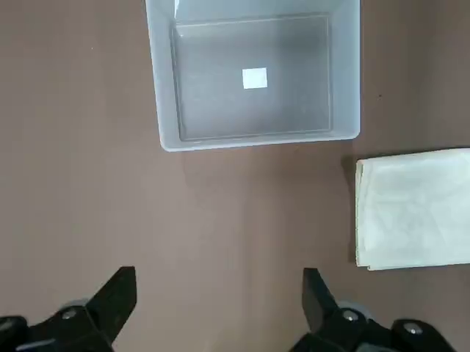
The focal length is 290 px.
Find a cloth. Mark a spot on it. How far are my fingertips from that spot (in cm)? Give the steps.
Where the fingertips would meet: at (221, 272), depth: about 15.6 cm
Cloth: at (413, 196), depth: about 57.0 cm
Ahead = object depth - fingertip depth = 57.0 - 15.6 = 41.4 cm
Right of the fingertips: about 36.6 cm
Down from the fingertips: about -1.8 cm
Total distance = sqrt(ahead^2 + right^2 + down^2) = sqrt(41.4^2 + 36.6^2 + (-1.8)^2) = 55.3 cm
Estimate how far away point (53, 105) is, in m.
0.548
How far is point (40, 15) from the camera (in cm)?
52.2
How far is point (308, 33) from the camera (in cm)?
53.0
